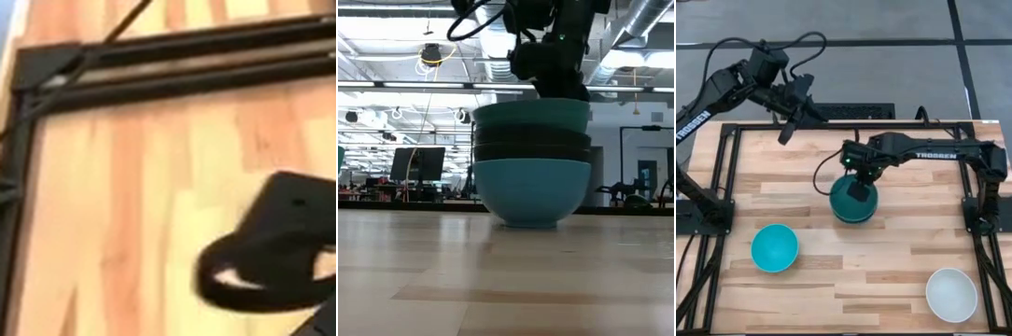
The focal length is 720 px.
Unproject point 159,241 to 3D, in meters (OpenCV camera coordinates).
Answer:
(-0.005, 0.060, 0.620)

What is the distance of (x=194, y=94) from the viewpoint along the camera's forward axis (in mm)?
724

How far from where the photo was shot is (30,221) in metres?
0.66

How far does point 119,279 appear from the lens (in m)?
0.60

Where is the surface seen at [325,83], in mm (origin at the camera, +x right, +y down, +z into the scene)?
(152, -83, 700)

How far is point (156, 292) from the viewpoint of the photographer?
0.59 meters

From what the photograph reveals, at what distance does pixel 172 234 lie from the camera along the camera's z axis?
2.036ft

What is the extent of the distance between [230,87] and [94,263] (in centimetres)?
21.6

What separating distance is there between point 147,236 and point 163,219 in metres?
0.02

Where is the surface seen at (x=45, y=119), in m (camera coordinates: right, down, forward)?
(-0.109, -0.047, 0.742)

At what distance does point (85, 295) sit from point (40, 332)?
4.0 cm

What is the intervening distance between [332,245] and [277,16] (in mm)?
512

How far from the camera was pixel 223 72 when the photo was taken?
71.7cm

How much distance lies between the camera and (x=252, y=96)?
70.9 cm

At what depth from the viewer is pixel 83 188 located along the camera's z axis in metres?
0.68

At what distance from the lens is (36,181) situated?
0.69 meters
